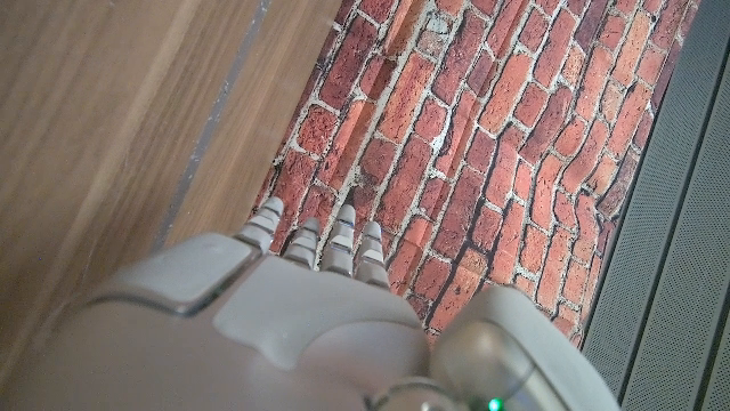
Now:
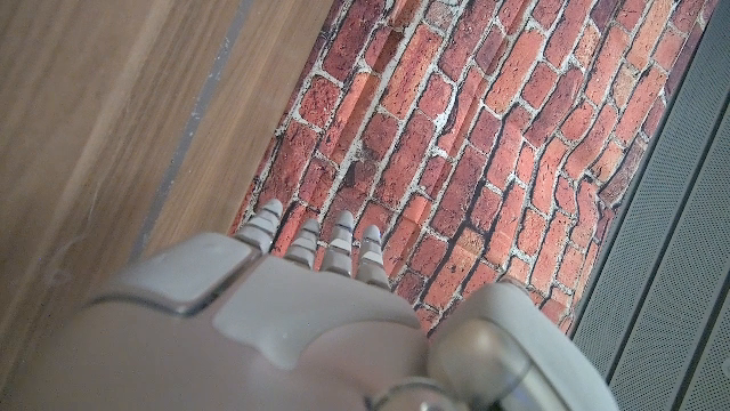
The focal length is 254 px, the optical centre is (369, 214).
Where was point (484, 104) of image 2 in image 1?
[478, 125]
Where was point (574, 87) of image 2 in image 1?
[564, 105]
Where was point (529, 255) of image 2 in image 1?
[533, 272]
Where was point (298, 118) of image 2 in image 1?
[296, 147]
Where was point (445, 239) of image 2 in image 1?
[448, 260]
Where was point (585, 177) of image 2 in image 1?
[582, 191]
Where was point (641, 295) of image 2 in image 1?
[646, 304]
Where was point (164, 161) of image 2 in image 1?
[163, 207]
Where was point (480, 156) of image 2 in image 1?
[478, 176]
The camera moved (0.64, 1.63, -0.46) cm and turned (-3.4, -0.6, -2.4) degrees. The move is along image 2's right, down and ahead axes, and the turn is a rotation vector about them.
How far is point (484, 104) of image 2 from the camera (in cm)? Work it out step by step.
Same point in image 1: (478, 125)
Lens distortion: small, but non-square pixels can throw off triangulation
Depth by eye ~ 56.7 cm
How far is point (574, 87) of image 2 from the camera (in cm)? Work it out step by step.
Same point in image 1: (564, 105)
Lens distortion: small, but non-square pixels can throw off triangulation
Depth by eye ~ 59.3 cm
